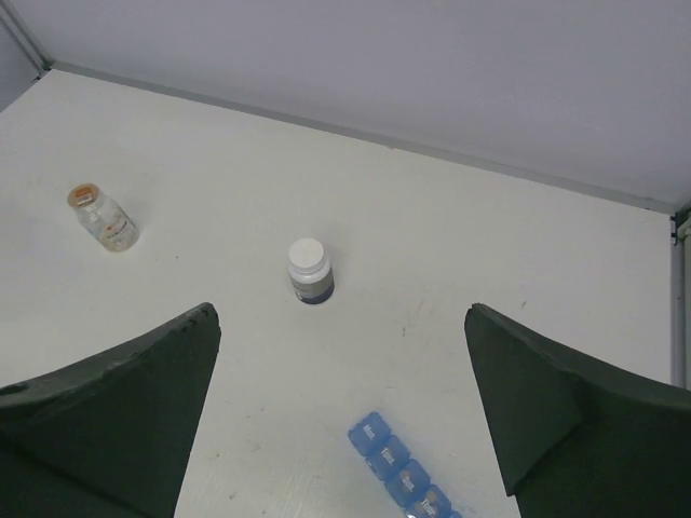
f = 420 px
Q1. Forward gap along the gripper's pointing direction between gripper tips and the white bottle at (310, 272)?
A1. Looks like 0.203 m.

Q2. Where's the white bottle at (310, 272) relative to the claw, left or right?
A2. Confirmed: left.

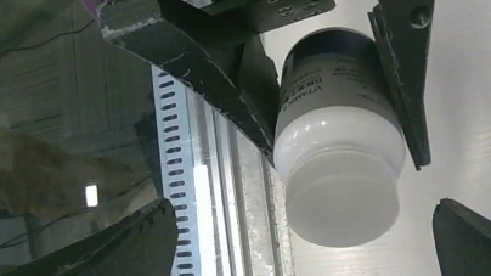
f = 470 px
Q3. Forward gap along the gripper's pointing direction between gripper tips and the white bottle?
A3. Looks like 0.020 m.

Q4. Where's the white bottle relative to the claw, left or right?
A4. Confirmed: right.

